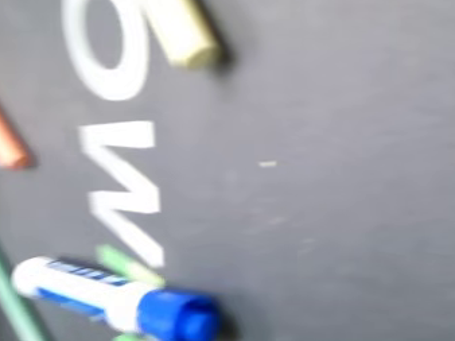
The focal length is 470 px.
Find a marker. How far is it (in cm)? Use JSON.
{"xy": [182, 318], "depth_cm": 13.5}
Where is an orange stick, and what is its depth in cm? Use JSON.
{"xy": [2, 143], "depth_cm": 20.0}
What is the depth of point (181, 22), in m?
0.102
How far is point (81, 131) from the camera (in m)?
0.166
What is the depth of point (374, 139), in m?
0.091
